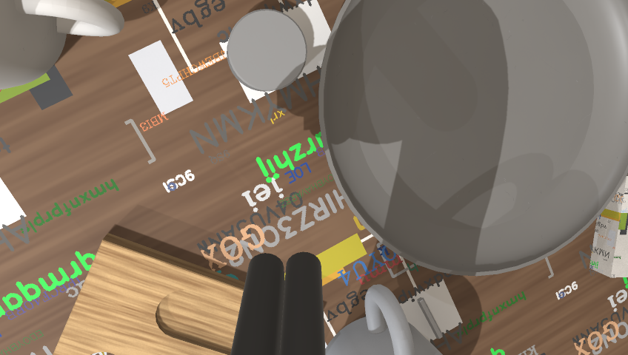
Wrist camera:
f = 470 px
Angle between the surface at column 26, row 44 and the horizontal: 87°
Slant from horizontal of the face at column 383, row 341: 87°
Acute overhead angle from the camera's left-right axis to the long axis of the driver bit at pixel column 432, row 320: 61°
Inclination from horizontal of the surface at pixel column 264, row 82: 0°
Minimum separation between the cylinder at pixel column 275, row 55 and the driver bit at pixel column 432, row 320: 15.5 cm
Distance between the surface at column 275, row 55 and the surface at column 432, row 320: 18.8 cm
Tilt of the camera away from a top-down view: 15°
